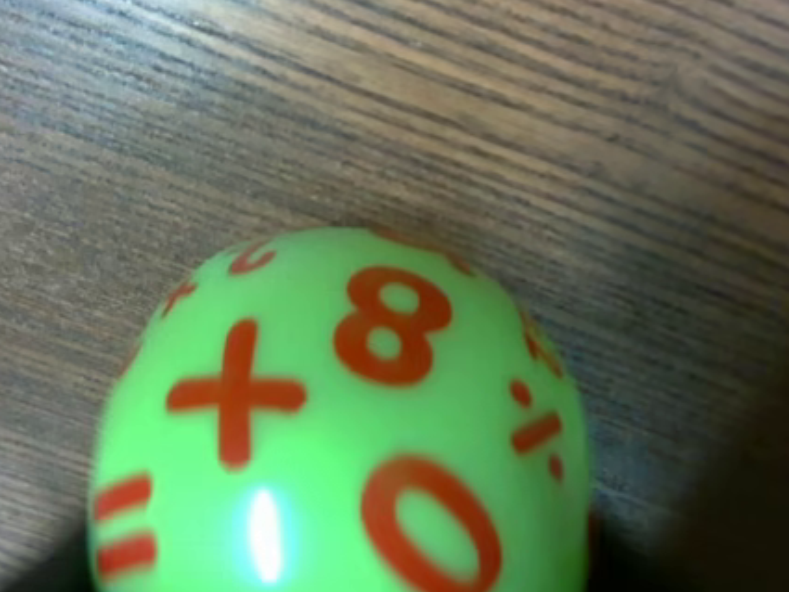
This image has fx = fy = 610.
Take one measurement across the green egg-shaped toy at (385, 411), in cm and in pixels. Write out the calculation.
Real span ≈ 5.5 cm
Edges: (106, 411), (582, 411)
Span in the image = 582 − 106 = 476 px
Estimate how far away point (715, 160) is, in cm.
9.7
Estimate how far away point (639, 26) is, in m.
0.091
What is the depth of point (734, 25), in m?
0.090
